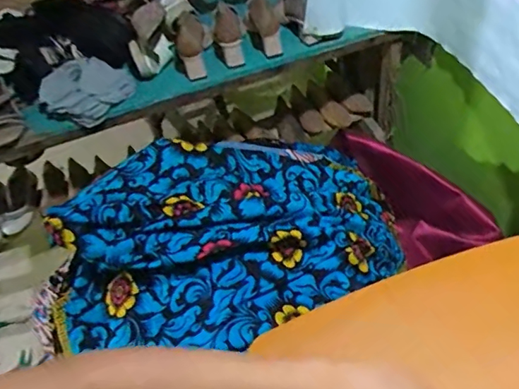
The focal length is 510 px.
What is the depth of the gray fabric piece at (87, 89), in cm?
120.9
